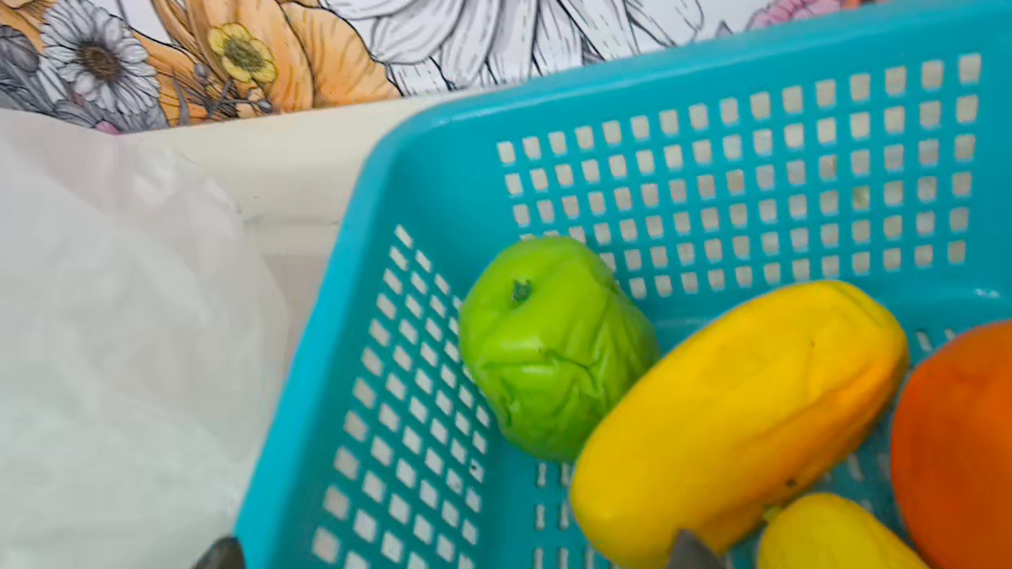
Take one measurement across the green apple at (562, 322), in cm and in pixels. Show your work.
Real span ≈ 6.1 cm
Endpoints: (493, 409), (607, 268)
Apparent span = √((607 − 493)² + (409 − 268)²) = 181 px
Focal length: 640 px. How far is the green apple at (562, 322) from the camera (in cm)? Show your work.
Distance from the camera = focal length × real span / apparent span = 640 × 6.1 / 181 = 21.6 cm
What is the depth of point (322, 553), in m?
0.167
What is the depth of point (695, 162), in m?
0.248
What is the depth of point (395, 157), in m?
0.252
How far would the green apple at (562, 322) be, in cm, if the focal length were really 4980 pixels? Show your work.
Distance from the camera = focal length × real span / apparent span = 4980 × 6.1 / 181 = 167.8 cm
